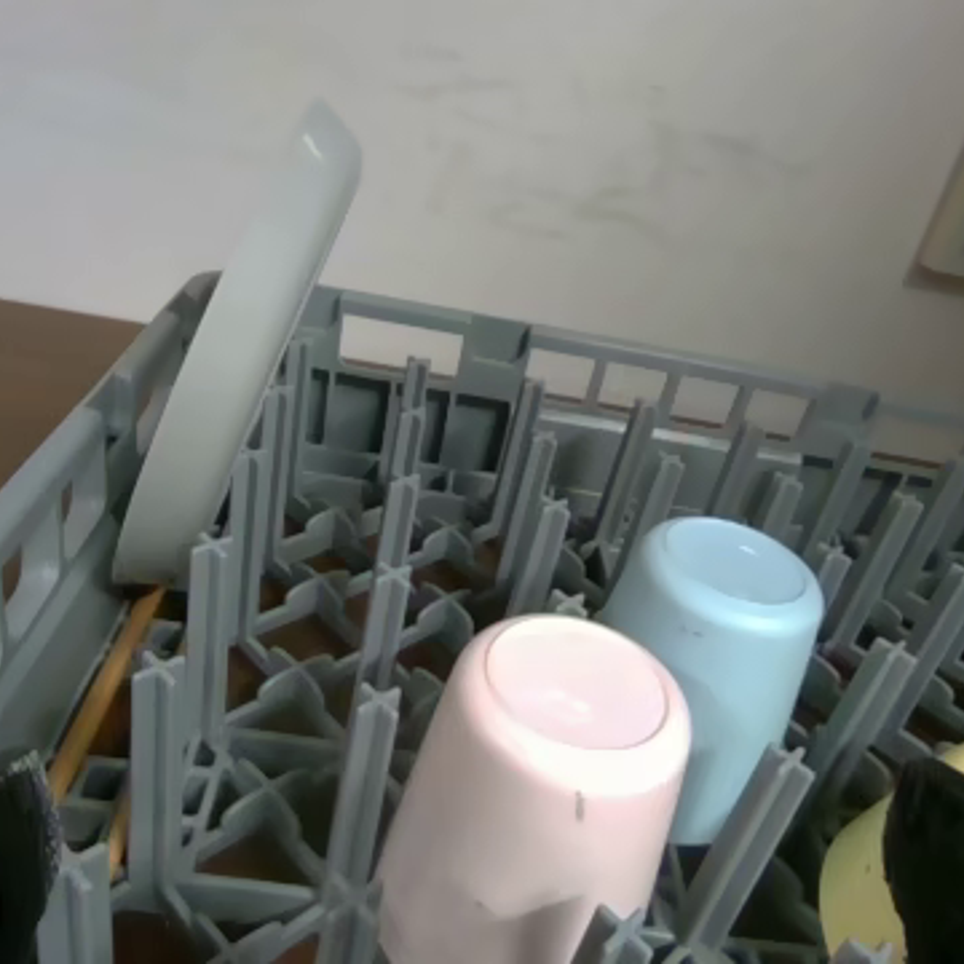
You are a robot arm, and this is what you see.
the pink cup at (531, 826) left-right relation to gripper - Right
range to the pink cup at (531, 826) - 7 inches
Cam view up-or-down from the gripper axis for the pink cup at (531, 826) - Down
